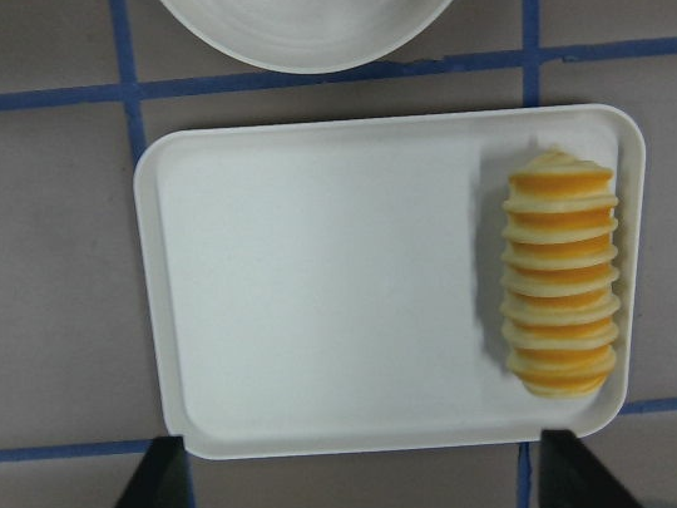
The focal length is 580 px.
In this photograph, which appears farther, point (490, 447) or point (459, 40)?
point (490, 447)

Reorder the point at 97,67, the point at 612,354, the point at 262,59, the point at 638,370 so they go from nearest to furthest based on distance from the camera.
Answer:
1. the point at 262,59
2. the point at 97,67
3. the point at 612,354
4. the point at 638,370

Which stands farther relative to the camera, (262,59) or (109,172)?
(109,172)

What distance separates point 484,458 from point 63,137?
1.160 ft

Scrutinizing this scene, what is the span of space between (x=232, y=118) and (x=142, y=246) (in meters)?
0.101

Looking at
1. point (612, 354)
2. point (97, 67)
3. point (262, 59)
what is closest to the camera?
point (262, 59)

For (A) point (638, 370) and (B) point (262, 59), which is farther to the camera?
(A) point (638, 370)

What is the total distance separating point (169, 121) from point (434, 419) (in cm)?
26.4

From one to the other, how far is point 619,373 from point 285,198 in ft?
0.820

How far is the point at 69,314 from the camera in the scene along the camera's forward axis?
0.380 metres

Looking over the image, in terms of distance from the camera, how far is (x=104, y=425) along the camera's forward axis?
405mm

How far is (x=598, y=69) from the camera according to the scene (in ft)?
1.139

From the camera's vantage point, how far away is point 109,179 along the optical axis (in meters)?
0.356

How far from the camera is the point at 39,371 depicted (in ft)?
1.284

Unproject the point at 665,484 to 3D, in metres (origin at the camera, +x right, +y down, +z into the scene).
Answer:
(0.235, 0.166, 0.432)

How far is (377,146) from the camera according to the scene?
35.4cm

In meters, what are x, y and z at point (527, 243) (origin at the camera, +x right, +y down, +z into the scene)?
(0.108, -0.006, 0.339)

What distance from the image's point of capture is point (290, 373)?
0.395m

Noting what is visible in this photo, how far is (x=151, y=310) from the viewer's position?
0.373m

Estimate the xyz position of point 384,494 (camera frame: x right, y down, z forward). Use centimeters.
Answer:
(3.3, 17.3, 42.7)

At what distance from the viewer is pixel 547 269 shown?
336 millimetres

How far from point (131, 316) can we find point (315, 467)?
0.167 meters

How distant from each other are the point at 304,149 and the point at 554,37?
0.527 feet
